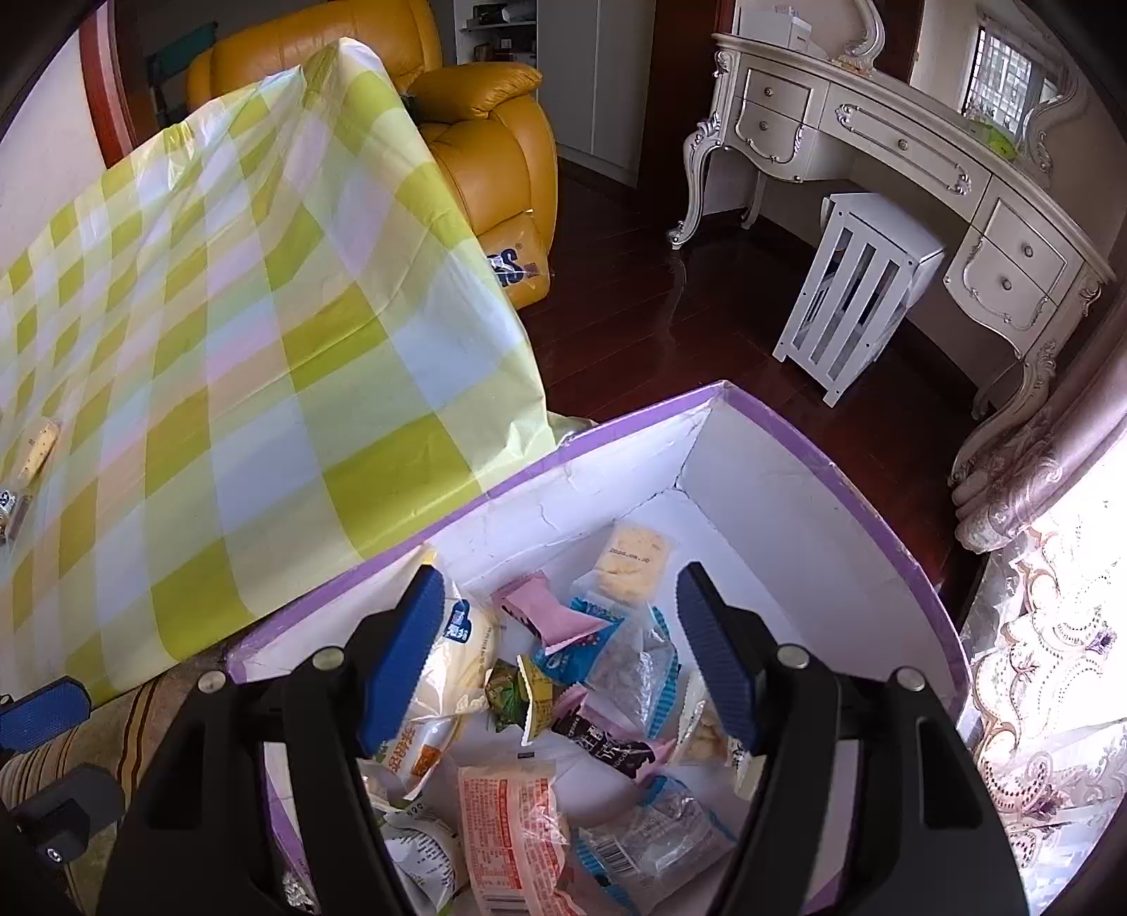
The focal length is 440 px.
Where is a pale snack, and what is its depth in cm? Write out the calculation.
Location: (635, 554)
Opposite edges: (603, 551), (661, 576)
Apparent span = sqrt((661 - 603)^2 + (576 - 551)^2) = 63 px
True span ≈ 3.8 cm
Depth = focal length * true span / apparent span = 440 * 3.8 / 63 = 26.5 cm
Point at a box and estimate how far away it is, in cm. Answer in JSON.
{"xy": [710, 468], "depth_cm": 27.4}
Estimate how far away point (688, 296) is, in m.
1.189
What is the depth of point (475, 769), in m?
0.184
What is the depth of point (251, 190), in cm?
27.2
